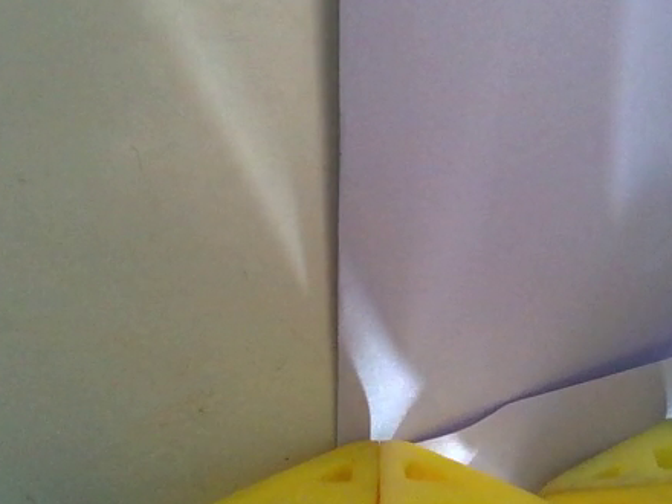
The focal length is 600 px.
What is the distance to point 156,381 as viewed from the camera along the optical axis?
0.073 metres

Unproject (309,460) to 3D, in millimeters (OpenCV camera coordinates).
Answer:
(-4, 30, 88)

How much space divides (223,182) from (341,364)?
1.24 inches

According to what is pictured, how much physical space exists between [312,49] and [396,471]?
0.178 feet

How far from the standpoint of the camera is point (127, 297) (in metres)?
0.068

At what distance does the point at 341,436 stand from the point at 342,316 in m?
0.019

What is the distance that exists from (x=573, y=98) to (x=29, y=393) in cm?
8.4

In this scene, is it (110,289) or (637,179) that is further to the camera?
(637,179)

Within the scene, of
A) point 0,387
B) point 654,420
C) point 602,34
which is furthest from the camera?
point 654,420

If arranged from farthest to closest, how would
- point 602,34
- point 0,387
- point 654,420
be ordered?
point 654,420
point 602,34
point 0,387

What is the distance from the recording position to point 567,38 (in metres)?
0.088

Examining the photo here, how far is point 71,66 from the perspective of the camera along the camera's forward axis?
59 mm

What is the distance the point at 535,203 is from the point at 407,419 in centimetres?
4.0

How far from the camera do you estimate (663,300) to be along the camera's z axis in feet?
0.393

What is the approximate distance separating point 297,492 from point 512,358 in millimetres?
47

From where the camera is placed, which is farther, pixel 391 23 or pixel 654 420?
pixel 654 420

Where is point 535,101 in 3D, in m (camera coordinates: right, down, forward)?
(0.030, -0.022, 0.088)

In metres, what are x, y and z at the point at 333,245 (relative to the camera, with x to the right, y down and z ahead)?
(0.000, -0.001, 0.079)

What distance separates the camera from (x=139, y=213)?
0.066 m

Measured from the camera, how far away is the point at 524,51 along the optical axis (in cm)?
8.4

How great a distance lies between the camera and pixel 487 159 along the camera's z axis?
87 mm

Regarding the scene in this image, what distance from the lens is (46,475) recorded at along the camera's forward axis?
70 millimetres
